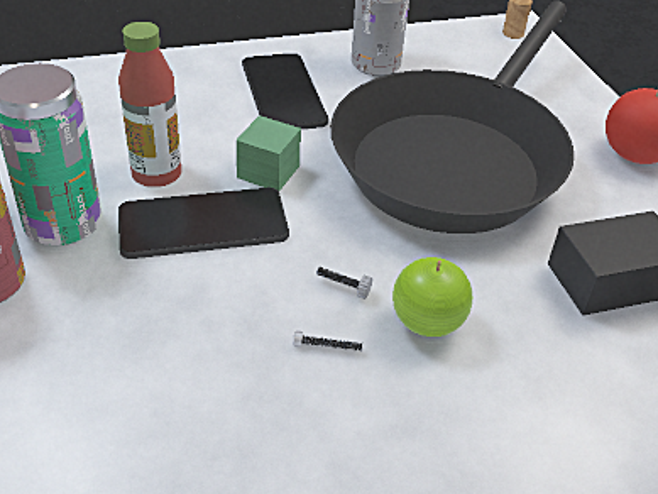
The cylinder at (x=516, y=16) is how far from the camera, in inches? -> Approximately 39.6 inches
Which is nearer to us in this shot, the pan at (x=455, y=142) or the box at (x=619, y=263)? -> The box
Could you estimate how far the spot at (x=482, y=202) is from the camera, in inches? -> Approximately 30.8 inches
Would the phone at (x=202, y=222) be farther from the viewpoint than the spot at (x=469, y=76)? -> No
